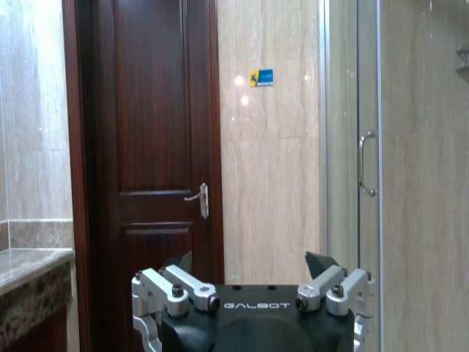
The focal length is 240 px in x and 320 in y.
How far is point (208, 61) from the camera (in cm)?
126.8
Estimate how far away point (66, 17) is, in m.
1.283
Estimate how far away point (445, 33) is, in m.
1.188
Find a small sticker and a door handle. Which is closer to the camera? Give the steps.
Small sticker: at (259, 77), depth ≈ 126.9 cm
Door handle: at (370, 135), depth ≈ 80.1 cm
Compare the depths: 80.1 < 126.9
Closer: door handle
